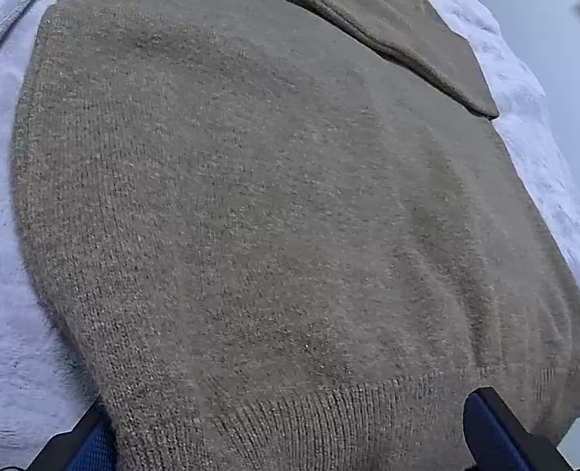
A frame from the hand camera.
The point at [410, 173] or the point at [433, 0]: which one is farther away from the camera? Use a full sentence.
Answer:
As for the point at [410, 173] and the point at [433, 0], the farther away is the point at [433, 0].
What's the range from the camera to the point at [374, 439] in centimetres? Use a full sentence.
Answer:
The estimated depth of the point at [374, 439] from the camera is 13.5cm.
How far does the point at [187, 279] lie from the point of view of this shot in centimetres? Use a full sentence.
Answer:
The point at [187, 279] lies at roughly 13.6cm from the camera.
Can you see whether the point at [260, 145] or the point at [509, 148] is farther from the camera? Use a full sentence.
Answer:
Checking the point at [260, 145] against the point at [509, 148], the farther from the camera turns out to be the point at [509, 148].
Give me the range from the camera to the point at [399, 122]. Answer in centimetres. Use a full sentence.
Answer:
The distance from the camera to the point at [399, 122] is 28.0cm.
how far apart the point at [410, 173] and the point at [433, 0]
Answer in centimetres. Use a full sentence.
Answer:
The point at [433, 0] lies at a distance from the point at [410, 173] of about 41.7cm.
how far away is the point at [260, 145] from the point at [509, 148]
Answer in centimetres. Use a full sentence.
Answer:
The straight-line distance between the point at [509, 148] and the point at [260, 145] is 34.9cm.
